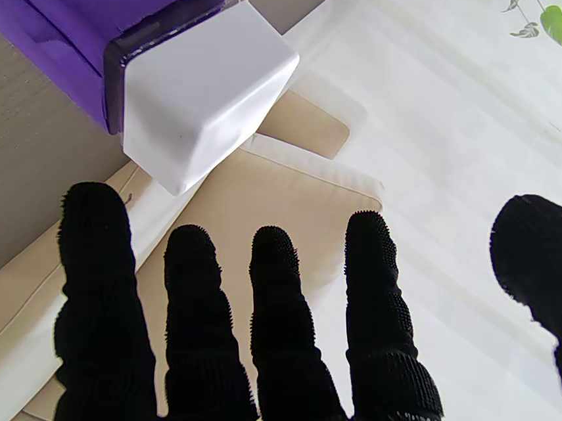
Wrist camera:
(1) What's the distance to point [480, 231] from the camera position? A rough figure will do. Reply in plain English.
Solution: It's 52 centimeters away.
(2) Find the depth of the coffee jar at [175, 79]. A rough figure will do. Reply in plain English.
Solution: The depth is 11 centimeters.
(3) Is the separation between point [131, 29] and the camera under 30 centimeters?
Solution: yes
(4) Between point [29, 136] and point [222, 243], what's closest to the camera? Reply in plain English.
Solution: Point [29, 136] is closer to the camera.
(5) i need the depth for point [307, 297]
A rough figure will do. Reply in plain English.
Solution: Its depth is about 44 centimeters.
(6) Is it point [536, 120] or point [18, 397] that's farther from the camera? Reply in plain English.
Solution: Point [536, 120] is further away.
